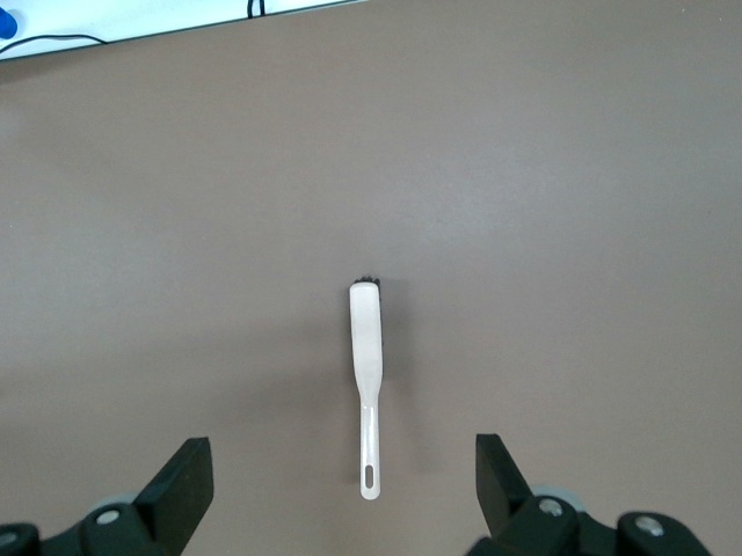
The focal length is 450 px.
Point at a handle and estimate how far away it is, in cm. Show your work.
Location: (369, 411)
Edges: (370, 405), (370, 499)
Size in the image = 499 - 405 = 94 px
Physical size ~ 11.8 cm
Distance = focal length * physical size / size in the image = 450 * 11.8 / 94 = 56.5 cm
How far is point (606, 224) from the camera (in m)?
0.600
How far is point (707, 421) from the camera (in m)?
0.608
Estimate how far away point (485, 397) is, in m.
0.629
